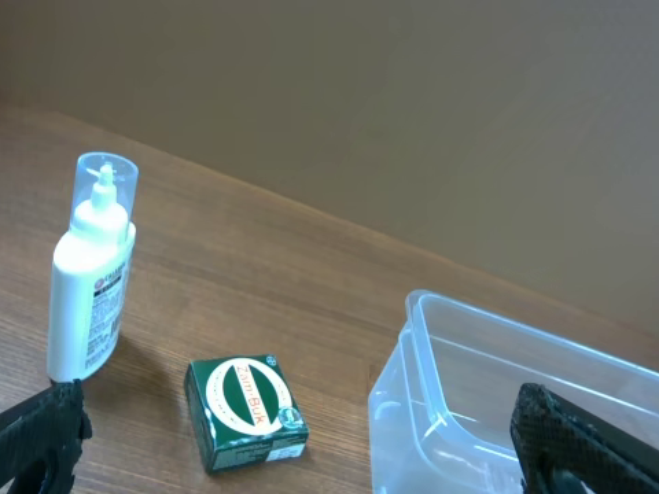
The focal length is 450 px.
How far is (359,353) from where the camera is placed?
395 mm

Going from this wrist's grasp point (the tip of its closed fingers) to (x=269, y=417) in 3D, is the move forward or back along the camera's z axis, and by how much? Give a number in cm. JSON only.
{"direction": "forward", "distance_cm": 17.2}

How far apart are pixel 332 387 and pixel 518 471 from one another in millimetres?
168

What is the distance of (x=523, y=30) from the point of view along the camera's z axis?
1.692ft

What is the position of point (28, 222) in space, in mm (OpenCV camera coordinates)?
(-263, -21, 371)

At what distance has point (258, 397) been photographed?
275 mm

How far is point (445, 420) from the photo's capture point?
0.213 meters

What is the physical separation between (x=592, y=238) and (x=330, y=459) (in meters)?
0.517

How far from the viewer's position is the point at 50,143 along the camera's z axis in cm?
50.5

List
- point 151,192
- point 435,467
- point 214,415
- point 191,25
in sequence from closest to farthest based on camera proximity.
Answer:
point 435,467 → point 214,415 → point 151,192 → point 191,25

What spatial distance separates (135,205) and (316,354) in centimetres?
25.4

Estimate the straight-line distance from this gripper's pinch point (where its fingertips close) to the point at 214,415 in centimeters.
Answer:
18.1

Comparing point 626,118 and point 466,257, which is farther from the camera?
point 466,257

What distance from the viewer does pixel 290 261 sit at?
0.484 m

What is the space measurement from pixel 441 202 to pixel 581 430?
561 millimetres

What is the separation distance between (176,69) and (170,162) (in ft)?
0.387

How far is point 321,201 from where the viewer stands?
2.055ft

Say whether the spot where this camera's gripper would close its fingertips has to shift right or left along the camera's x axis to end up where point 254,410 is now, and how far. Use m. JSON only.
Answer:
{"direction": "left", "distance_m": 0.038}

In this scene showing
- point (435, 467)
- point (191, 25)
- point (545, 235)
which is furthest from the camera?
point (545, 235)

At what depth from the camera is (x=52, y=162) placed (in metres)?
0.472

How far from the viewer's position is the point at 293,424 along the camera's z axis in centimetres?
26.9

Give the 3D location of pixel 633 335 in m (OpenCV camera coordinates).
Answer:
(0.445, 0.130, 0.676)

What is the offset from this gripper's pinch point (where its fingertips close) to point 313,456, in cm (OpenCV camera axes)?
(-0.4, 10.2, 19.3)

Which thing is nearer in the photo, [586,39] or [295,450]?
[295,450]

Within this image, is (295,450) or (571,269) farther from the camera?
(571,269)

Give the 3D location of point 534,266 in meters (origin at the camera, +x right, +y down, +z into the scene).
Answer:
(0.293, 0.029, 0.656)

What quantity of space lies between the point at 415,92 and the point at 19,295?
0.467 metres
